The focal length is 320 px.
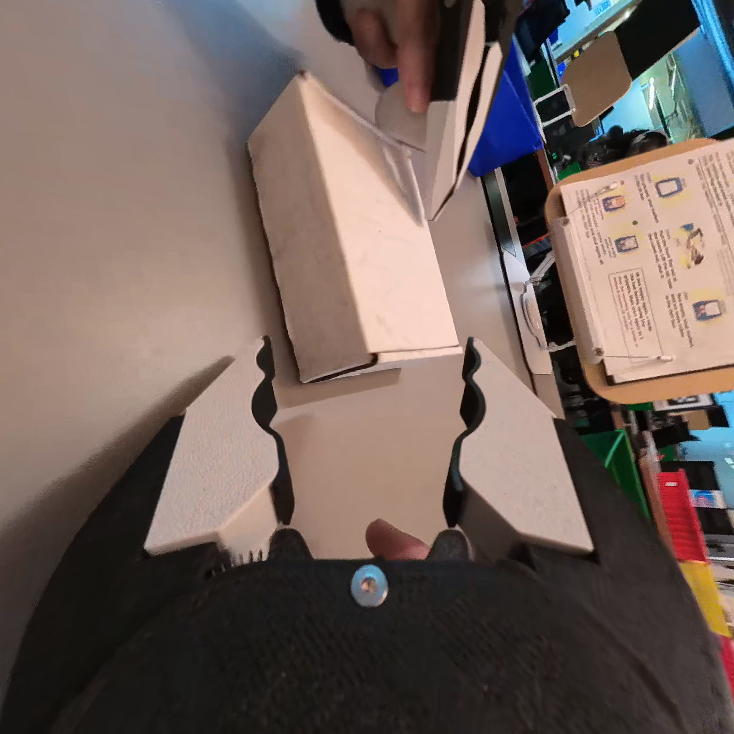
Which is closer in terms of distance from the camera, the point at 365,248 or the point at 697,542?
the point at 365,248

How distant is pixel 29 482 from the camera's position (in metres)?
0.101

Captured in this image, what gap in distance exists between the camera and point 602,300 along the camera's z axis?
0.440 m

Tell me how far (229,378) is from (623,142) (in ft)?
9.305

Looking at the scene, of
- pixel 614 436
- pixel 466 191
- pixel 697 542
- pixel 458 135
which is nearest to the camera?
pixel 458 135

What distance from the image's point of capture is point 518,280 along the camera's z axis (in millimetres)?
597

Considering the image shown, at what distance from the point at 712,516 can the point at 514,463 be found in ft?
9.610

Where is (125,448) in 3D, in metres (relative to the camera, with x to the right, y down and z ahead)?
(-0.090, 0.031, 0.120)

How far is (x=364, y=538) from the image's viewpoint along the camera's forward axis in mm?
196

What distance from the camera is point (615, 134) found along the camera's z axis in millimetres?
1983

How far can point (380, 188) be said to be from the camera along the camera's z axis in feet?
0.627

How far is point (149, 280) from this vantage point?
0.138m

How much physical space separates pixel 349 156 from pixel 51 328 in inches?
6.17

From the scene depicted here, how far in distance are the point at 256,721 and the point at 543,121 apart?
7.821 feet

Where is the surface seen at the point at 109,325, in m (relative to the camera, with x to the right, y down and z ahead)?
(-0.100, -0.016, 0.125)

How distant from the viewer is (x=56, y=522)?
0.340ft

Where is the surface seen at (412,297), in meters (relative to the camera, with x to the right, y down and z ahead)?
(0.028, -0.042, 0.189)

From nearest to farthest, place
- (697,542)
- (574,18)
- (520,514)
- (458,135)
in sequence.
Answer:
(520,514)
(458,135)
(697,542)
(574,18)

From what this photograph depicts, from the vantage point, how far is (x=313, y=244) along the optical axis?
16.3 cm

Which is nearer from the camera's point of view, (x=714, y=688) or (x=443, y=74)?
(x=714, y=688)

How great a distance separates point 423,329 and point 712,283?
483 mm

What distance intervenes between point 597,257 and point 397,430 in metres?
0.417

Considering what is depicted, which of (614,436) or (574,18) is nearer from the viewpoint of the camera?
(614,436)
